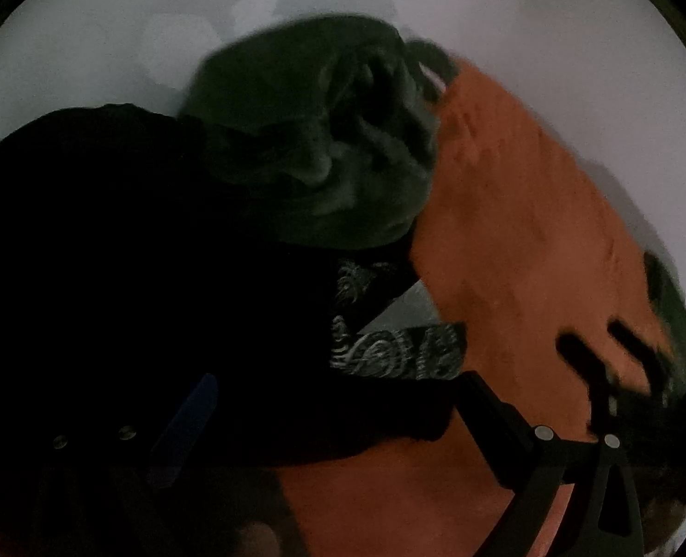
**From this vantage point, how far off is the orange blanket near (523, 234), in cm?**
37.0

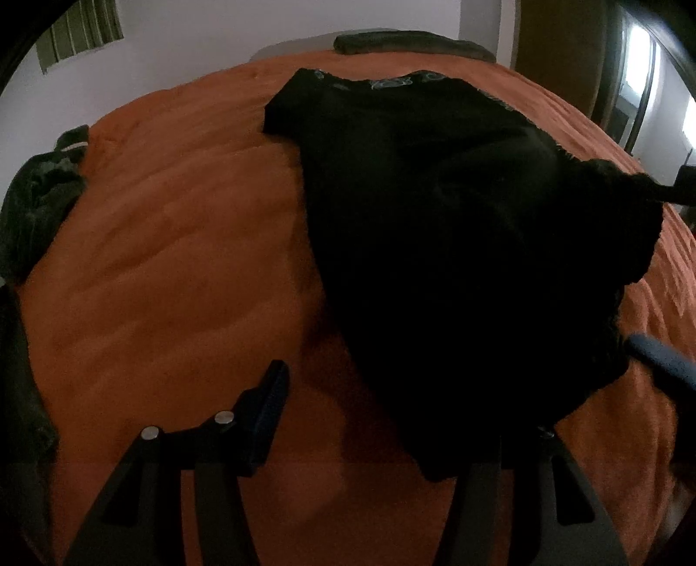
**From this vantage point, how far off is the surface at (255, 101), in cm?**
33.8

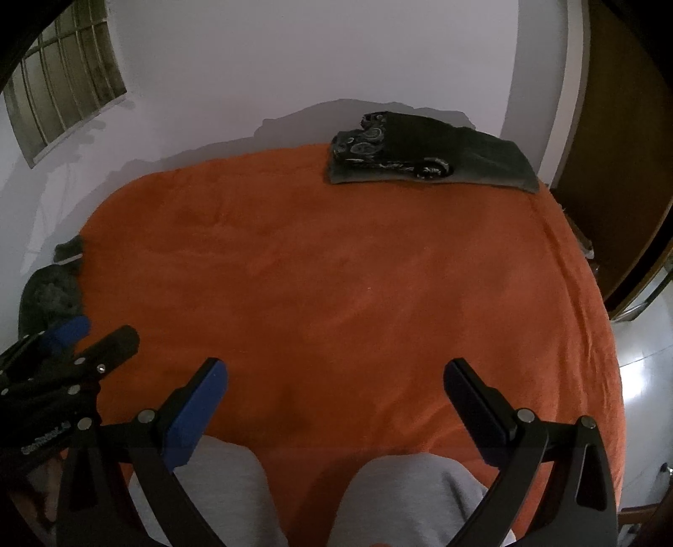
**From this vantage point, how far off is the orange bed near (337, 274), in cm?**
42.5

